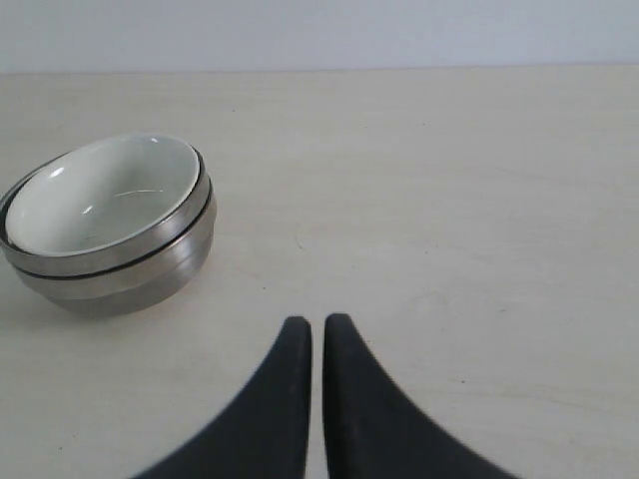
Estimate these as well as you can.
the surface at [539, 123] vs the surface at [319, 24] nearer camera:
the surface at [539, 123]
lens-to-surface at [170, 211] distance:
307mm
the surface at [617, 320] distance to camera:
310mm
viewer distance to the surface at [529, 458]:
250mm
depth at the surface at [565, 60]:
605mm
